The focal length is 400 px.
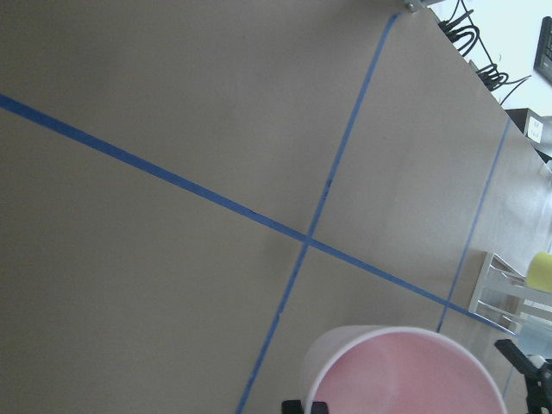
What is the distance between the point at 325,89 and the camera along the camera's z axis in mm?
510

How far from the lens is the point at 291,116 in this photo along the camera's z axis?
0.484 metres

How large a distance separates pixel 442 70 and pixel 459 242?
0.314 metres

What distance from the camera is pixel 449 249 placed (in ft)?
2.413

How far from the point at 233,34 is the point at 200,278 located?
0.263 m

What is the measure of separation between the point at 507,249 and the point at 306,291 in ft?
1.890

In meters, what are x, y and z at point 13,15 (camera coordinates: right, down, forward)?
(-0.206, -0.152, 0.312)

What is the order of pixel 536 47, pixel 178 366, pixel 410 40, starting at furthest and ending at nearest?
pixel 536 47 > pixel 410 40 > pixel 178 366

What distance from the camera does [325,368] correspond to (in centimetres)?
21.9

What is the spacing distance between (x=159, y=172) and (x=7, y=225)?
135 millimetres

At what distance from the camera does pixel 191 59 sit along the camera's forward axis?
402 millimetres

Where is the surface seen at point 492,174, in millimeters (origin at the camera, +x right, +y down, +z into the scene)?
(428, -69, 793)

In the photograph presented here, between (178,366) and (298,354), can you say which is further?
(298,354)

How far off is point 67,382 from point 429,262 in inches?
22.44

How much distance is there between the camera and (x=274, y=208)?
1.597 feet

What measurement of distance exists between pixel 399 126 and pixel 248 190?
28.1cm

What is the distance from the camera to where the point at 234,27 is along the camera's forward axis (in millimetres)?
425

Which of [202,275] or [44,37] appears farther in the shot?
[202,275]

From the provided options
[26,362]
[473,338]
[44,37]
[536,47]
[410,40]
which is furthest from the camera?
[536,47]

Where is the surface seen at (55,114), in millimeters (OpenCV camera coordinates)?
(-187, -80, 338)

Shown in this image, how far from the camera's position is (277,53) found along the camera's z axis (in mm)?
460

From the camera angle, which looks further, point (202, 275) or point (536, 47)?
point (536, 47)

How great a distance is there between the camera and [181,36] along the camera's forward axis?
15.46 inches
